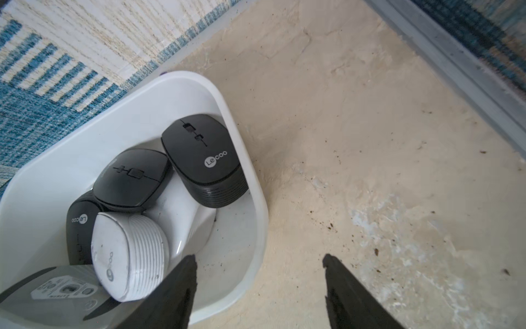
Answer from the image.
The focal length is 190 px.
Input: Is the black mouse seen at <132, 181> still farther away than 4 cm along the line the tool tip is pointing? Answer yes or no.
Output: Yes.
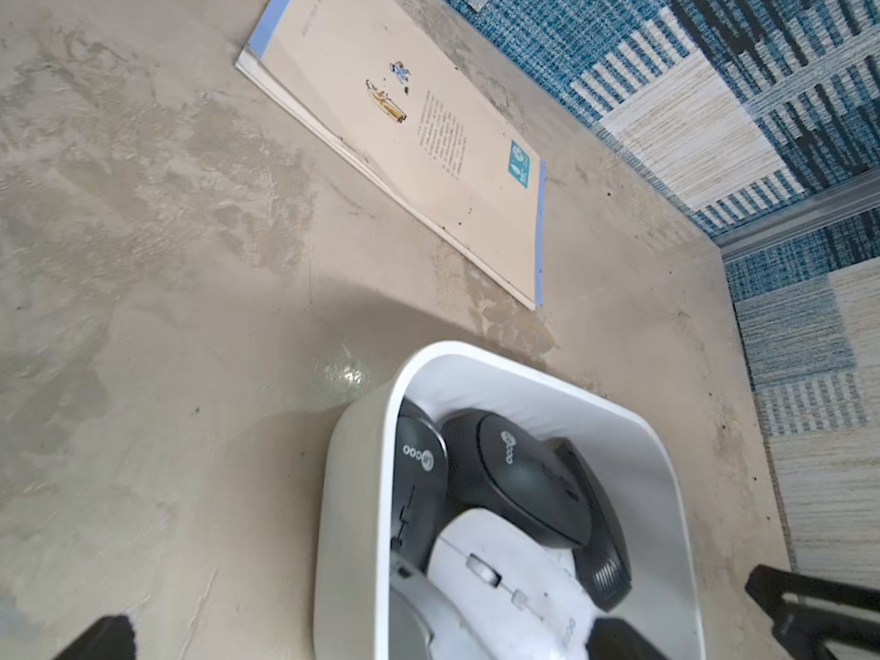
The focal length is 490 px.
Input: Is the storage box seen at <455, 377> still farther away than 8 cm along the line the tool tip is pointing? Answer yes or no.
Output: Yes.
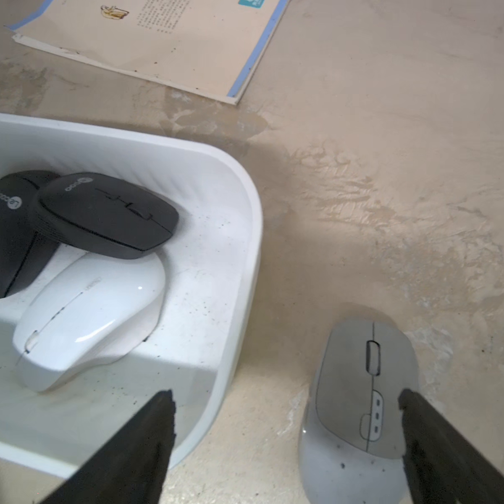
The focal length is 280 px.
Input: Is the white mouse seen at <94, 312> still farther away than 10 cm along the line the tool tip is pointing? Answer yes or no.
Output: No.
